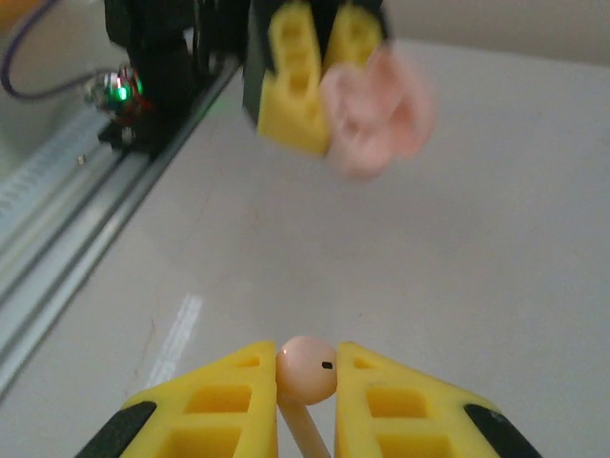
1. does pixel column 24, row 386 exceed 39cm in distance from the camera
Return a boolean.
False
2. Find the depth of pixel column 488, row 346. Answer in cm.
25.4cm
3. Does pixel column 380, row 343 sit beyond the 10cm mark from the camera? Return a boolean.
True
